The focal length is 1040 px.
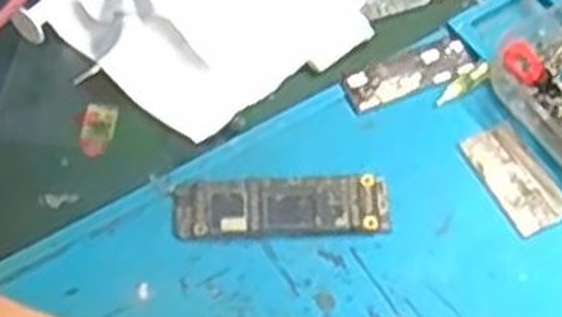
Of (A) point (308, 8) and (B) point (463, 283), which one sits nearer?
(B) point (463, 283)

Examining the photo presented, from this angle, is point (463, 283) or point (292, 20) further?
point (292, 20)

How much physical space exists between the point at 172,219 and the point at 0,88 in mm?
78

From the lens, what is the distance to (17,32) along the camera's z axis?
34.9cm

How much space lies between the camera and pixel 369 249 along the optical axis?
310mm

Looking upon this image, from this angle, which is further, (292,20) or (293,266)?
(292,20)

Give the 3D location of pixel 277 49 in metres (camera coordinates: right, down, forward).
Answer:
(-0.001, -0.036, 0.349)

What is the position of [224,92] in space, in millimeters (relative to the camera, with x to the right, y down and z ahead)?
(-18, -21, 342)

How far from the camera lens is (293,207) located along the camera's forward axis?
0.314 metres

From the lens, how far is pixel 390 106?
1.107 feet

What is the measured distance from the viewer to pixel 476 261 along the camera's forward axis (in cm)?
30.5

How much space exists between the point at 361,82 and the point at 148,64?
0.229 feet

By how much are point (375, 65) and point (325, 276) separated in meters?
0.081

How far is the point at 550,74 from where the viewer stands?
325 mm

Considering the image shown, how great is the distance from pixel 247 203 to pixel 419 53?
8.1cm

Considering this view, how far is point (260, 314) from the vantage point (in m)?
0.298

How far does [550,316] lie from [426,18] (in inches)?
4.61

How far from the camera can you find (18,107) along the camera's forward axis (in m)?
0.342

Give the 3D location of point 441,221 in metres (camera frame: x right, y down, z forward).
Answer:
(0.049, 0.019, 0.314)

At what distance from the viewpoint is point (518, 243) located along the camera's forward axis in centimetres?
30.9
